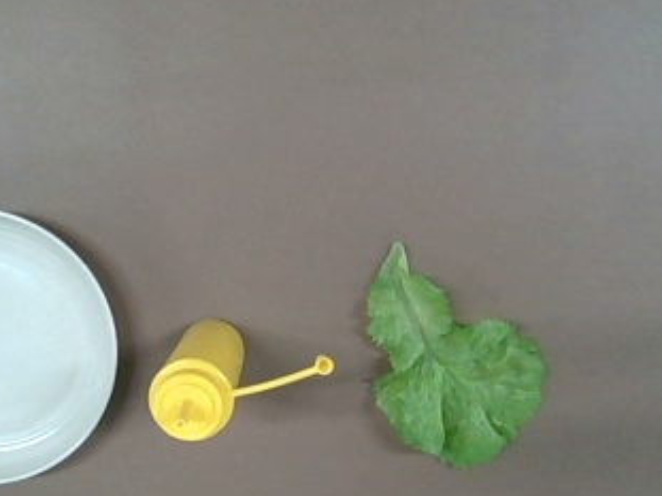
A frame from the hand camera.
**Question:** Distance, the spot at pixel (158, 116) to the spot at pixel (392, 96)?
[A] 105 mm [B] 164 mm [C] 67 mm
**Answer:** [B] 164 mm

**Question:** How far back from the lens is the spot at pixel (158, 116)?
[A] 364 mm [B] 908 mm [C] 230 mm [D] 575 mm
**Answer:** [D] 575 mm

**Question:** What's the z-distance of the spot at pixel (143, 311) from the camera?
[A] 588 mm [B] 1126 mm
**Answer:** [A] 588 mm

